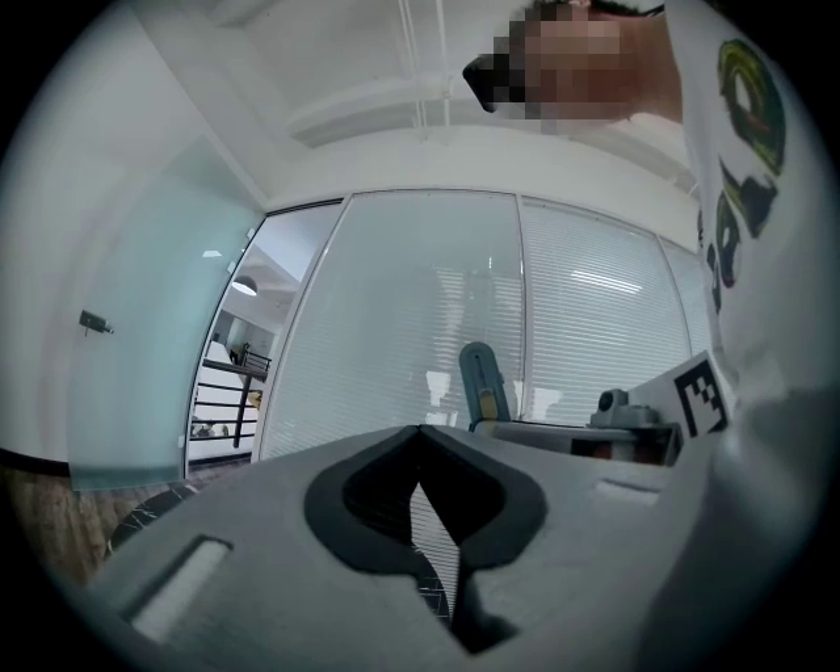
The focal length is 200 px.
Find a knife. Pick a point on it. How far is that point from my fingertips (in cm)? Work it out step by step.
Where the fingertips would meet: pixel (431, 423), depth ≈ 11.0 cm
Knife: pixel (482, 385), depth ≈ 13.9 cm
Ahead = object depth − fingertip depth = 13.9 − 11.0 = 2.9 cm
Right of the fingertips ≈ 3.9 cm
Down from the fingertips ≈ -1.4 cm
Straight-line distance = √(ahead² + right² + down²) = √(2.9² + 3.9² + (-1.4)²) = 5.1 cm
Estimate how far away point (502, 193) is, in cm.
104.6
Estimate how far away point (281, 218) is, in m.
1.447
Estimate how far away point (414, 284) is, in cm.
91.5
